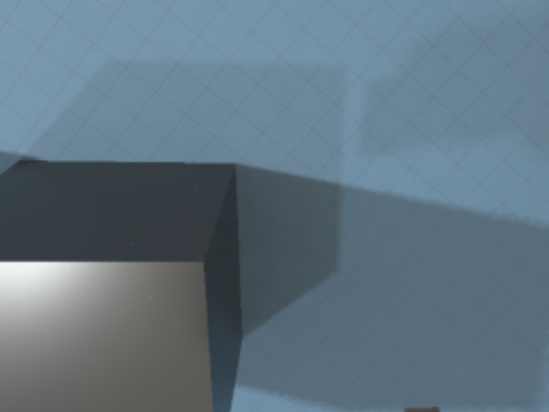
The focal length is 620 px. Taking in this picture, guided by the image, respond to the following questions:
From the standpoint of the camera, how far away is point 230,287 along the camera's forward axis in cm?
17.6

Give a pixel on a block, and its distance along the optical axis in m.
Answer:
[76,321], 0.136 m

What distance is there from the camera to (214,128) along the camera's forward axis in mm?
183

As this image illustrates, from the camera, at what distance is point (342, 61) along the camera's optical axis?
0.17m

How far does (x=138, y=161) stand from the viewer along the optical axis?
0.19 metres

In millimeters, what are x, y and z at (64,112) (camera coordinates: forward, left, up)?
(184, 59, 26)

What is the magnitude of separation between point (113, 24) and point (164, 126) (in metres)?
0.03

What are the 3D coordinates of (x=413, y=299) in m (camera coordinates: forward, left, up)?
(0.202, -0.046, -0.031)

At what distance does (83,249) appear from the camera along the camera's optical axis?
0.14 meters

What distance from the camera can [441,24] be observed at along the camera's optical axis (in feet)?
0.55

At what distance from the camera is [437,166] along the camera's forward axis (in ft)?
0.60

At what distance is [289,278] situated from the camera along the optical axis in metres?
0.20
